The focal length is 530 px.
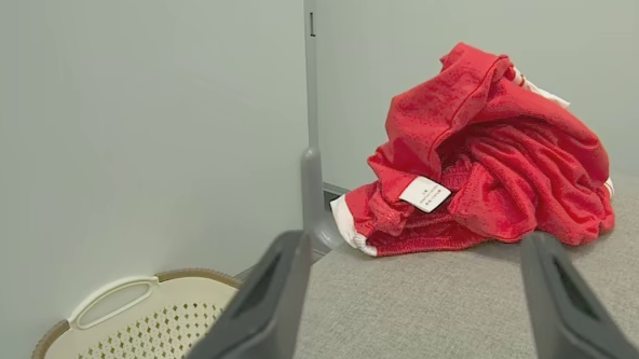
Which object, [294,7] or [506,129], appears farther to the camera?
[294,7]

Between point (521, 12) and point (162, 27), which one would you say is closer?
point (162, 27)

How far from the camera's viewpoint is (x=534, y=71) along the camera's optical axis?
843 millimetres

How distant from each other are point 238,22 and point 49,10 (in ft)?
0.777

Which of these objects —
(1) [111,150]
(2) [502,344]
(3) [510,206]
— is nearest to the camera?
(2) [502,344]

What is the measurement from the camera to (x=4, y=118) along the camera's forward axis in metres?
0.577

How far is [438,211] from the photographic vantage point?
0.407 metres

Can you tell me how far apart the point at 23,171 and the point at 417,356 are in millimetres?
487

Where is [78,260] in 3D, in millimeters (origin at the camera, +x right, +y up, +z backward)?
(-286, -98, -671)

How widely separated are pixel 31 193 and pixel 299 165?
0.404 m

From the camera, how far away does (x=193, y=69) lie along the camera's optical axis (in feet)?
2.355

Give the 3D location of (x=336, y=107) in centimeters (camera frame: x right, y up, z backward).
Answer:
(3.8, 15.0, -112.1)

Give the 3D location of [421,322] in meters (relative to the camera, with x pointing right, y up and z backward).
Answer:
(0.065, -0.092, -0.327)

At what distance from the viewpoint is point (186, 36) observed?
697mm

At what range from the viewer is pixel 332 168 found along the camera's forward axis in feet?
3.894

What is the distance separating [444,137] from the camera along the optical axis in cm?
38.2

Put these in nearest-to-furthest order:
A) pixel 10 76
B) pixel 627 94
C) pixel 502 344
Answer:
pixel 502 344
pixel 10 76
pixel 627 94

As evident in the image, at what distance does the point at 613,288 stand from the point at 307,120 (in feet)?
2.049

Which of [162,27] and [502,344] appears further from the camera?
[162,27]

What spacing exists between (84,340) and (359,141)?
633mm

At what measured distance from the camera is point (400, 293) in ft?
1.168

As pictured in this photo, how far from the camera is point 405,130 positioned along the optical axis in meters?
0.400

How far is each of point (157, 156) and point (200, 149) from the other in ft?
0.208
